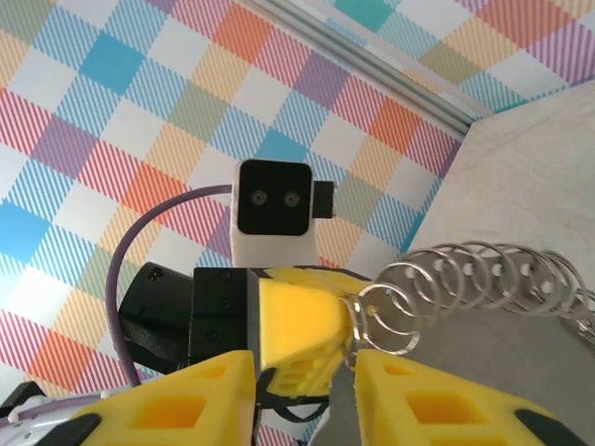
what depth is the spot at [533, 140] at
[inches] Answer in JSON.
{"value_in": 22.0}
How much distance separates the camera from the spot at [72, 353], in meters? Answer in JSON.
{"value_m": 0.723}
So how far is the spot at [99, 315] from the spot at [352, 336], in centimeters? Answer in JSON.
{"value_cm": 71.9}
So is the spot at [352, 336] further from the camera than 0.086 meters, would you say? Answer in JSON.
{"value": true}
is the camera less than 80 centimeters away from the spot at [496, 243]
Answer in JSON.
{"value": true}
